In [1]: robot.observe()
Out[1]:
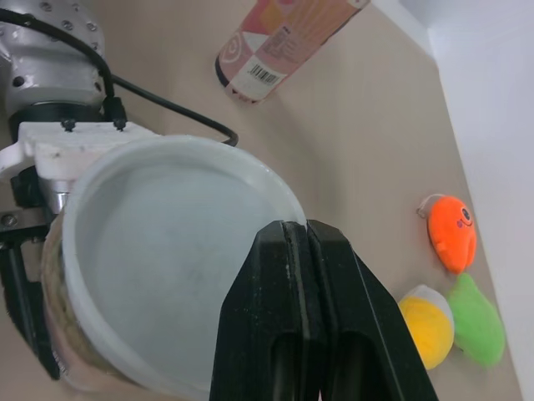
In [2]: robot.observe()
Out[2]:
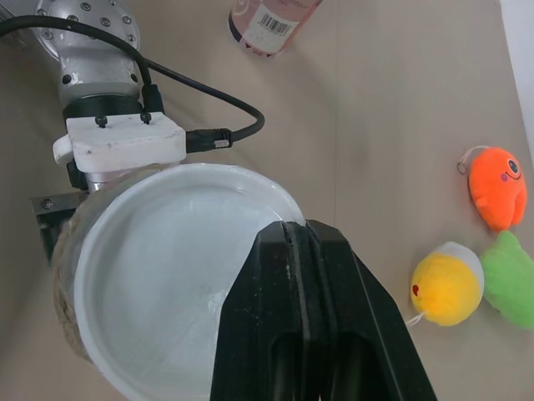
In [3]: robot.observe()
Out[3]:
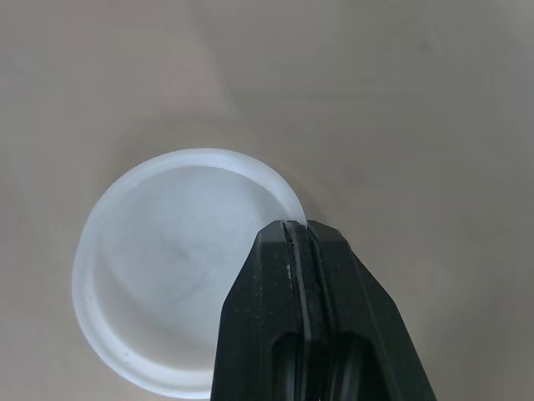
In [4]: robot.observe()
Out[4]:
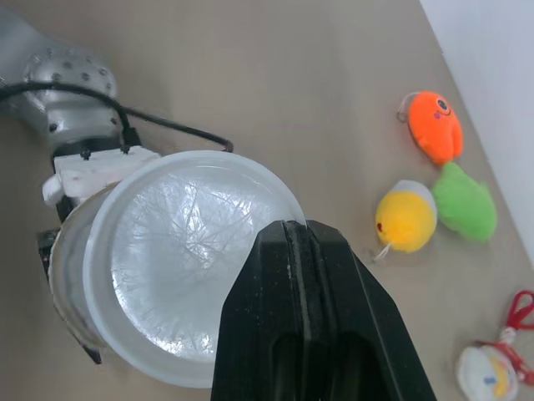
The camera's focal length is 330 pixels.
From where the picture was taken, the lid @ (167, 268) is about 11 centimeters away.
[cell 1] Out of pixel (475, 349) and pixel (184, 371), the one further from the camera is pixel (475, 349).
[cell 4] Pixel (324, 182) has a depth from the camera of 36 centimeters.
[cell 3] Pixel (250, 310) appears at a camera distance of 6 centimeters.
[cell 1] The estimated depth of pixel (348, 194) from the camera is 38 centimeters.
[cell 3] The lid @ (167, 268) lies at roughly 11 centimeters from the camera.
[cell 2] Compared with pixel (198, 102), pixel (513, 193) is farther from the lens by 13 centimeters.
